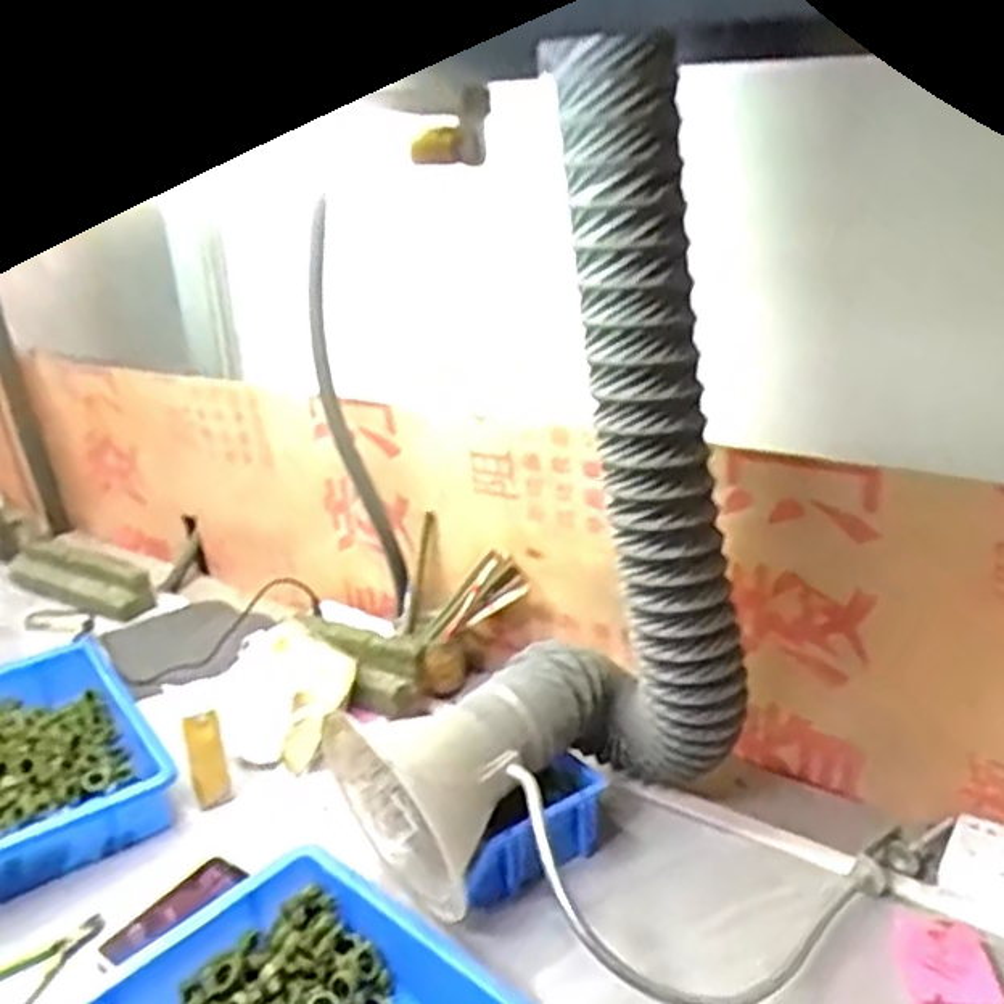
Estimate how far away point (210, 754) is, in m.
1.040
